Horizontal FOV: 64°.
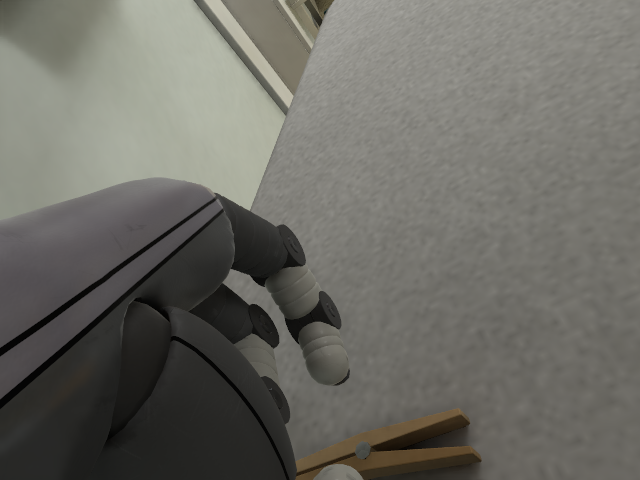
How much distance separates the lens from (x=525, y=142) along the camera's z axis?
0.231m

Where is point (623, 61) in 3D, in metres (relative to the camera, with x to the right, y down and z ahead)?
(0.134, -0.079, 0.228)

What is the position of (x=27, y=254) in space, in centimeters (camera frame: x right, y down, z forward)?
(-3.6, 0.2, 6.3)

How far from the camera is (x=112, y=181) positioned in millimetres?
431

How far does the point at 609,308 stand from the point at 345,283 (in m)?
0.111

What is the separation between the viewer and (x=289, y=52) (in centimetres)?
183.6

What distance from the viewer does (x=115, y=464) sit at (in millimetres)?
71

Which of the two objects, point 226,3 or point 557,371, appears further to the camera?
point 226,3

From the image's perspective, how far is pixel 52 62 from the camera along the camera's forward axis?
44.1 centimetres

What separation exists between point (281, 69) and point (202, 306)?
1846 mm

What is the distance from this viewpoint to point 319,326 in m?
0.166

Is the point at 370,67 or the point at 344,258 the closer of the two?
the point at 344,258

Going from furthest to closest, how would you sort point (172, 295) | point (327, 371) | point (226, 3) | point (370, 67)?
point (226, 3)
point (370, 67)
point (327, 371)
point (172, 295)

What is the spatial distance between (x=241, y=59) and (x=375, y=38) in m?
0.668

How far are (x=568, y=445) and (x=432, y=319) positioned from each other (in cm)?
6.6

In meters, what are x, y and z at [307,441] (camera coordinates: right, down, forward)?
(-0.005, 0.079, 0.201)

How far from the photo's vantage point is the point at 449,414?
0.166 metres

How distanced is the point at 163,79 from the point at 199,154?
0.107 m

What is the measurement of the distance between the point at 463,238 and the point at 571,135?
0.064 meters

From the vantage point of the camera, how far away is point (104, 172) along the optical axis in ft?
1.402

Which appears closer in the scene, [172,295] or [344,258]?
[172,295]

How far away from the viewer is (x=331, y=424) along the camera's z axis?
0.199 meters

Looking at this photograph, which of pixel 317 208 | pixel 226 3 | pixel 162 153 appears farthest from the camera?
pixel 226 3
